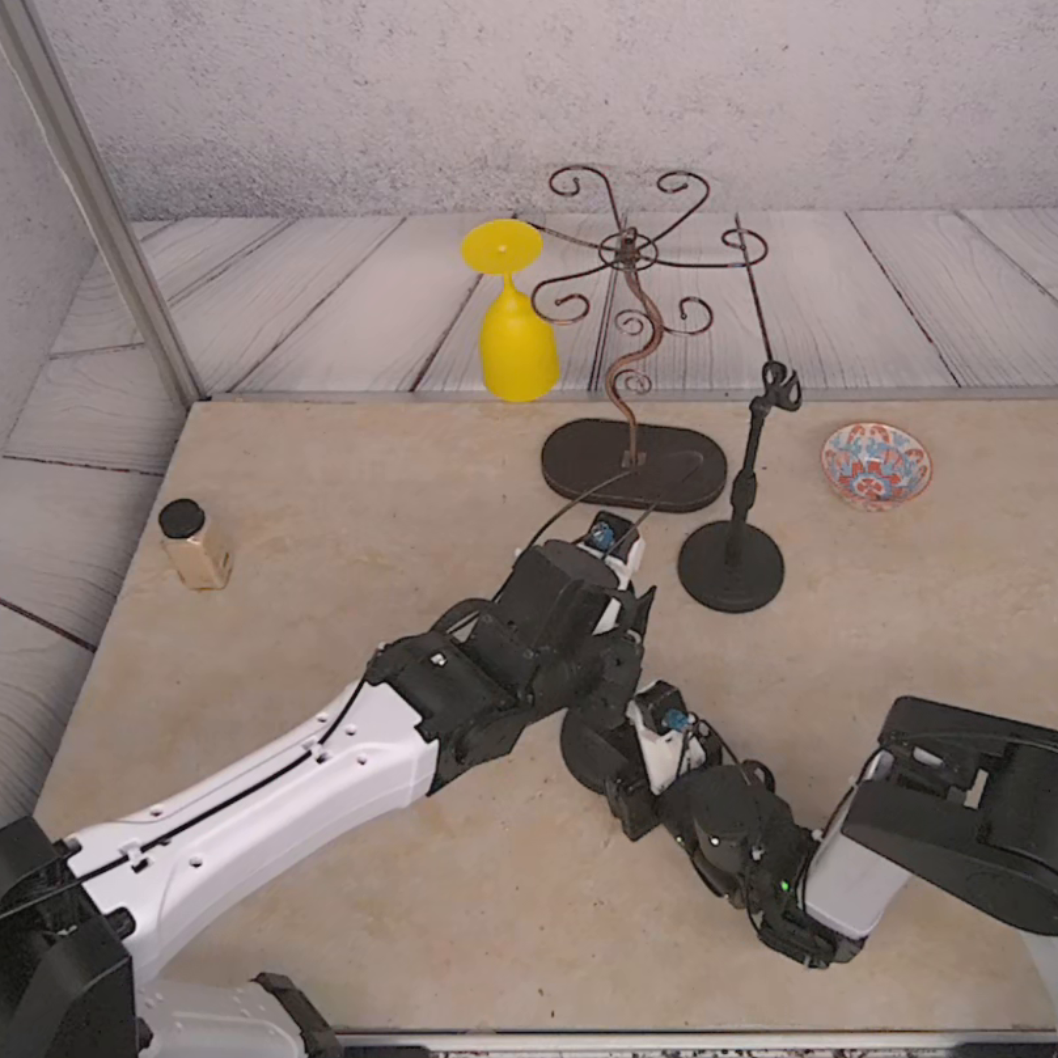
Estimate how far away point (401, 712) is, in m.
0.55
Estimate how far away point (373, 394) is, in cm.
127.2
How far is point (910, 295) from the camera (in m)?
1.17
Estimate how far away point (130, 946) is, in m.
0.42
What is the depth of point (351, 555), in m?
1.09
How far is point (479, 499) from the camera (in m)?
1.14
